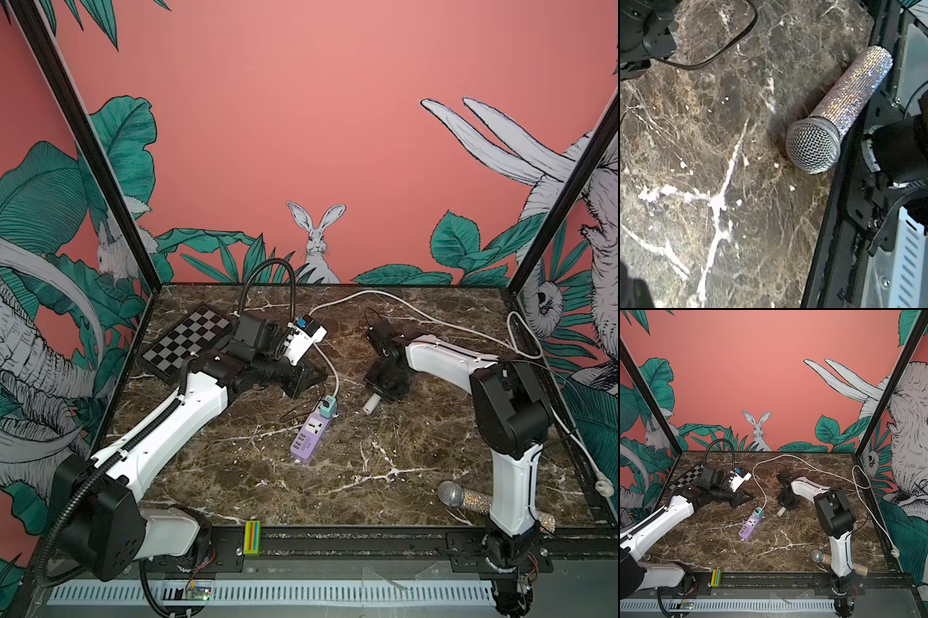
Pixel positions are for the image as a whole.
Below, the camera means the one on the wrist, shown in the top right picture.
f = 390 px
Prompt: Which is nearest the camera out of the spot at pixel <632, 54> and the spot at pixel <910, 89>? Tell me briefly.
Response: The spot at pixel <632, 54> is nearer.

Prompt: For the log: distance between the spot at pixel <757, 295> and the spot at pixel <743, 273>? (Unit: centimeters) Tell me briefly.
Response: It comes to 2.1 cm.

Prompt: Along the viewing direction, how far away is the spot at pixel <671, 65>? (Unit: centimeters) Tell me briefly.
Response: 39.0 cm from the camera.

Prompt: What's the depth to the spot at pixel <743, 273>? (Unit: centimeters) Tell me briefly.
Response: 38.6 cm, roughly.

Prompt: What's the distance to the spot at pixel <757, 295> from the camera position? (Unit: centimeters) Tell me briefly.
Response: Roughly 39.0 cm from the viewpoint.

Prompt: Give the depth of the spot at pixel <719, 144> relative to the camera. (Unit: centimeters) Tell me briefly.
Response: The spot at pixel <719, 144> sits about 40.8 cm away.

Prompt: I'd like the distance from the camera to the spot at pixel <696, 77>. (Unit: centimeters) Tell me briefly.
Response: Maybe 41.1 cm.

